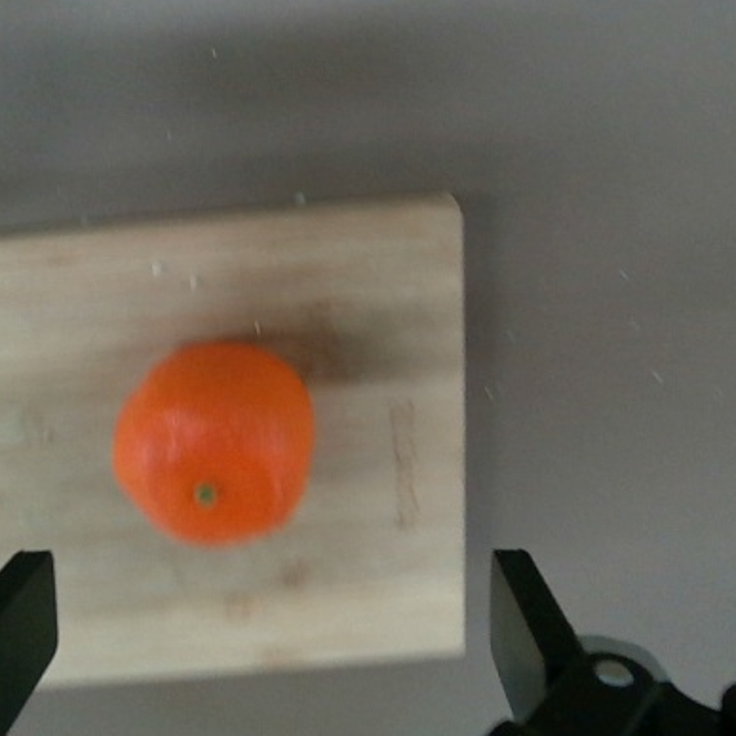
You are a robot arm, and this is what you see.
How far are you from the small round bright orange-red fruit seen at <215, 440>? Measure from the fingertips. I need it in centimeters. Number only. 8.4
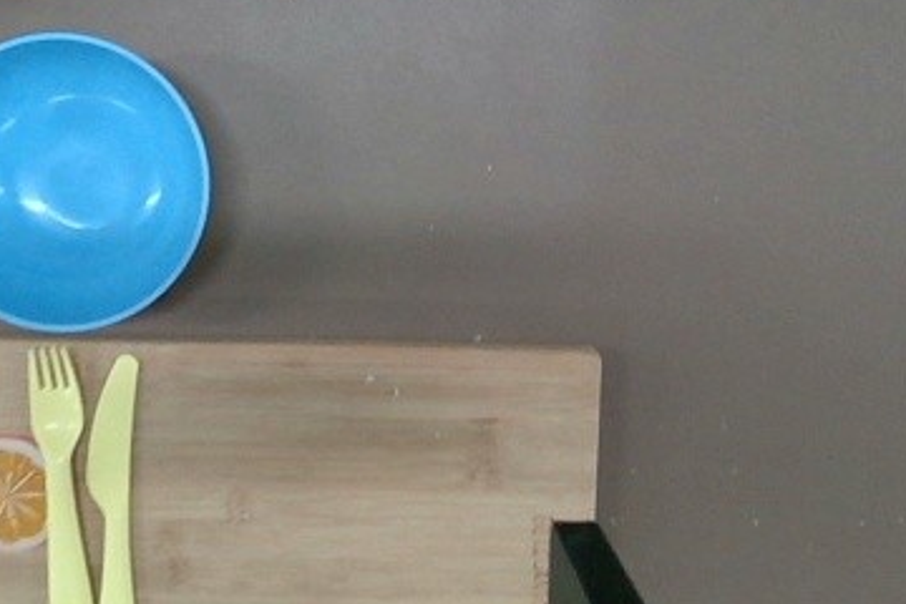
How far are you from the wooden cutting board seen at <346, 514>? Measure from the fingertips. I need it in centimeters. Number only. 34.2
